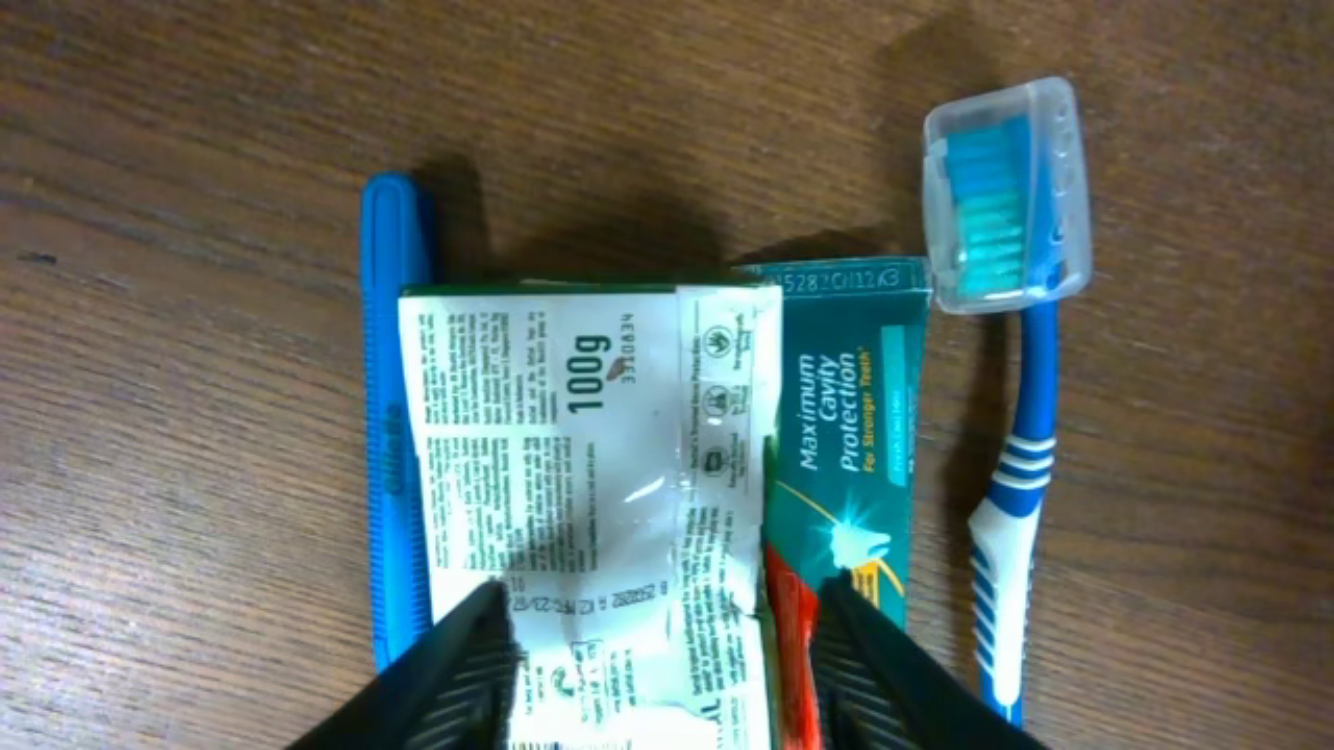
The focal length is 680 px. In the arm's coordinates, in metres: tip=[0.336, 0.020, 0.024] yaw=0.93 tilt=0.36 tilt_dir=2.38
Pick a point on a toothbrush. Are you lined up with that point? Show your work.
Toothbrush: at (1007, 188)
Where the gripper would land: (661, 602)
Offset right in the image ~ 0.057 m
Offset up in the image ~ 0.064 m
Image right, in the arm's axes = (cos(yaw), sin(yaw)) = (cos(0.93), sin(0.93)) = (0.598, 0.802)
Image up, in the arm's axes = (-sin(yaw), cos(yaw)) = (-0.802, 0.598)
Move = offset right * image right + offset up * image up = 0.057 * (0.598, 0.802) + 0.064 * (-0.802, 0.598) = (-0.017, 0.084) m
Target = tip + move = (0.336, 0.020) + (-0.017, 0.084) = (0.319, 0.104) m
Distance to move = sqrt((-0.017)**2 + 0.084**2) = 0.086 m
Lined up (within 0.02 m)? 0.086 >= 0.02, so no
